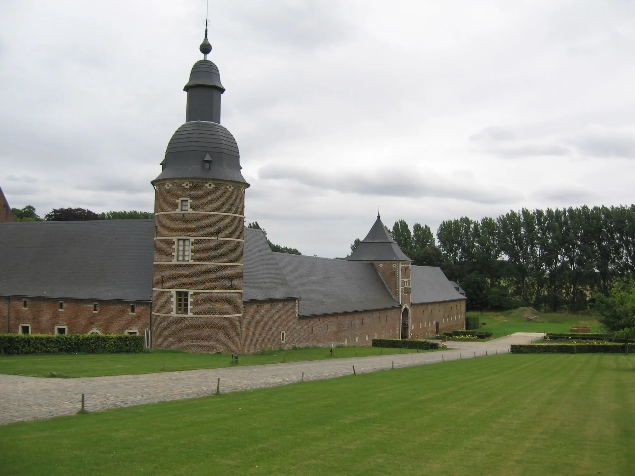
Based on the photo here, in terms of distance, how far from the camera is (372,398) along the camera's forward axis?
15474mm

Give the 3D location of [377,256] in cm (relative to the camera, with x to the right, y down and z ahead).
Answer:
(563, 171, 5180)

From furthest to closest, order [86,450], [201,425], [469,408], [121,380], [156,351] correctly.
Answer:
[156,351] → [121,380] → [469,408] → [201,425] → [86,450]

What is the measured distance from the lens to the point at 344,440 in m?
10.8

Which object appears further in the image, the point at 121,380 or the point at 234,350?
the point at 234,350

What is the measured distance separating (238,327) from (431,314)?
115ft

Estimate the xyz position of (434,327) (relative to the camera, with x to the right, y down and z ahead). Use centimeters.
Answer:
(1280, 975, 5987)

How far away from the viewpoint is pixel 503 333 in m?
57.6

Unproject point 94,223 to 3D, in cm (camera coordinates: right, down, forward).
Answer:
(-1338, -84, 3290)

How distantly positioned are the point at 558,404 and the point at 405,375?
6980 mm

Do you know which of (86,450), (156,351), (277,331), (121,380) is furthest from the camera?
(277,331)

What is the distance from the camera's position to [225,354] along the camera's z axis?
26638 mm

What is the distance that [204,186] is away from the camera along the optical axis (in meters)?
26.8

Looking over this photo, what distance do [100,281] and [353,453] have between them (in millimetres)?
22835

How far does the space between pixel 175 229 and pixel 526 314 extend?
57.6 metres

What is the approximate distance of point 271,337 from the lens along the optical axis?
102 feet

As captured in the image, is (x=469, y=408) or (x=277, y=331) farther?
(x=277, y=331)

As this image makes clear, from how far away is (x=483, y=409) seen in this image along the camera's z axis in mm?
14297

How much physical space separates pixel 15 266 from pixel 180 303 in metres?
11.5

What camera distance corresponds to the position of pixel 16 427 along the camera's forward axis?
37.0 ft

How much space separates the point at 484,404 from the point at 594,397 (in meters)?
4.40

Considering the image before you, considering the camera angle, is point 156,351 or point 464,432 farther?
point 156,351

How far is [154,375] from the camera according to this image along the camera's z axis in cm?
1950
